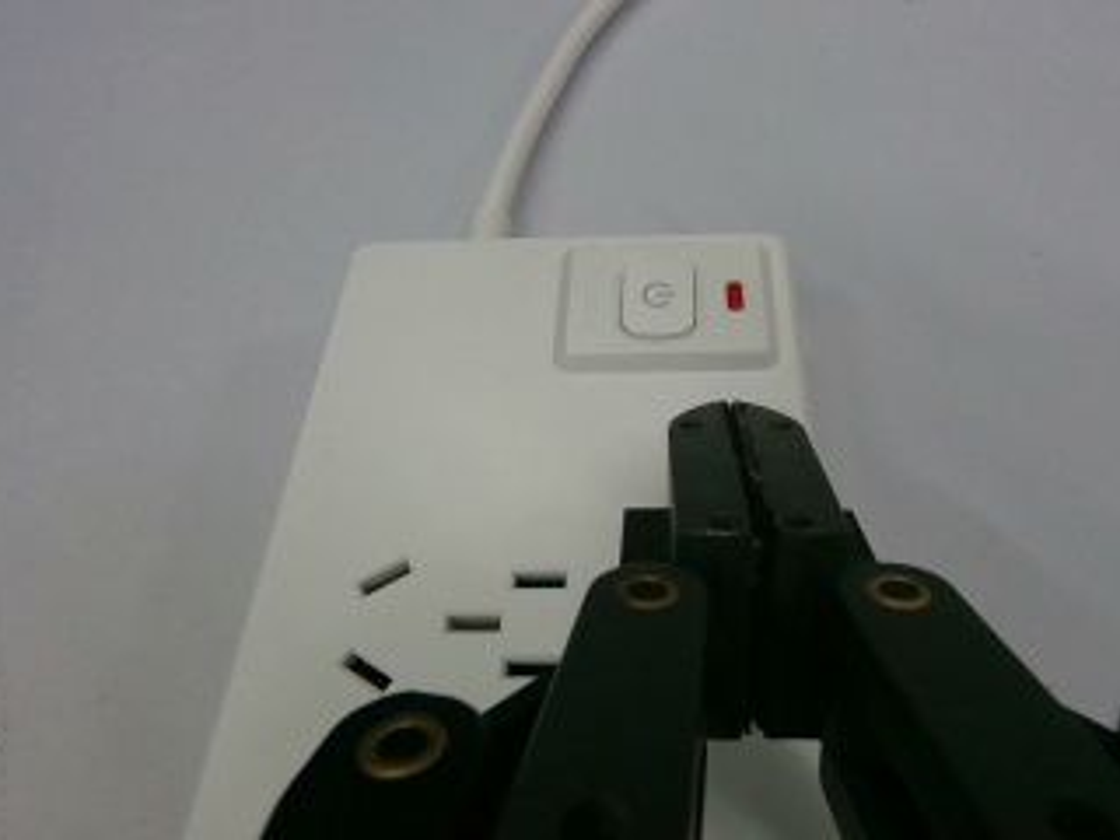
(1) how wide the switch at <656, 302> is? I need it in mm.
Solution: 13 millimetres
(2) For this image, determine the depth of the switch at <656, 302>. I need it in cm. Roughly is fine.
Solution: 13 centimetres
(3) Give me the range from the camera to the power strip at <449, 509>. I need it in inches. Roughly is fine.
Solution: 5 inches
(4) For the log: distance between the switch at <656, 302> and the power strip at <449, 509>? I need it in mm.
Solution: 50 millimetres
